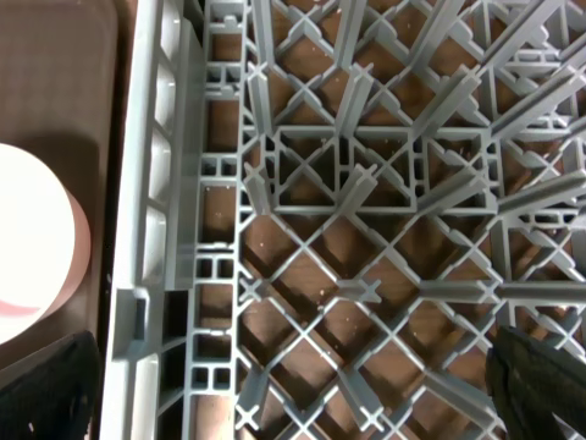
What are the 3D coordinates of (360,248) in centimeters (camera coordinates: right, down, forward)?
(4.6, 1.9, 27.0)

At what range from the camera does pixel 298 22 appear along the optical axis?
27.3 centimetres

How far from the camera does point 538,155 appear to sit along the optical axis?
0.273m

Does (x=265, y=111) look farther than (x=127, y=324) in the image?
Yes

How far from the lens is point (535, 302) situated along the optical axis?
0.226 m

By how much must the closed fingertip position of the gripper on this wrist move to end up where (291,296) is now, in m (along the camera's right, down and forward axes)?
(0.000, 0.017, 0.170)

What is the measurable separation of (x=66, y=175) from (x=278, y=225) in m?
0.154

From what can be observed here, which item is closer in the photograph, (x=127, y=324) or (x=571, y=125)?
(x=127, y=324)

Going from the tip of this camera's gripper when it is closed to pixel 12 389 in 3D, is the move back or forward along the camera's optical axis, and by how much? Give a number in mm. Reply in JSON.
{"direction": "back", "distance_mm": 29}

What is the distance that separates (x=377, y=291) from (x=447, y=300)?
0.053m

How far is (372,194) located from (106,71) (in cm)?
21.3

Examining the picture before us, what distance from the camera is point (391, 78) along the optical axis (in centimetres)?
28.6

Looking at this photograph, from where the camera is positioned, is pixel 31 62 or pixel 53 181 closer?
pixel 53 181

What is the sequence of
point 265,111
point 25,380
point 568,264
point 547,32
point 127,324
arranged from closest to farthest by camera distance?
point 25,380
point 127,324
point 265,111
point 568,264
point 547,32

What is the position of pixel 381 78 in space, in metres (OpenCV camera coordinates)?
(0.064, -0.102, 0.286)

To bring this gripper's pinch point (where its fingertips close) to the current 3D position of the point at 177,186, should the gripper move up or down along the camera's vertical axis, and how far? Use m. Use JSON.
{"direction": "up", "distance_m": 0.053}

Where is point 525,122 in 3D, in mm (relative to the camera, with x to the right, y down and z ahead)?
(144, -60, 246)

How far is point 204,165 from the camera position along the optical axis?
0.267m

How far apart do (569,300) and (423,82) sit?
169 millimetres

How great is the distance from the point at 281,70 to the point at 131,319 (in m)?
0.189

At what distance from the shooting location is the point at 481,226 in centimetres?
26.1

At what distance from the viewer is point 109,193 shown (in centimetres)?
27.3

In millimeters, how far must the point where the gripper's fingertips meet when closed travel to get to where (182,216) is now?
150

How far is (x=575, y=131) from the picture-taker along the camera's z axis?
265mm

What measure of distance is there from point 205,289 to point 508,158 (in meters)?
0.225

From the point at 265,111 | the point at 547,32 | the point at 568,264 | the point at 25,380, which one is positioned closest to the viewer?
the point at 25,380

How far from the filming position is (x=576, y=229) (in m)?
0.259
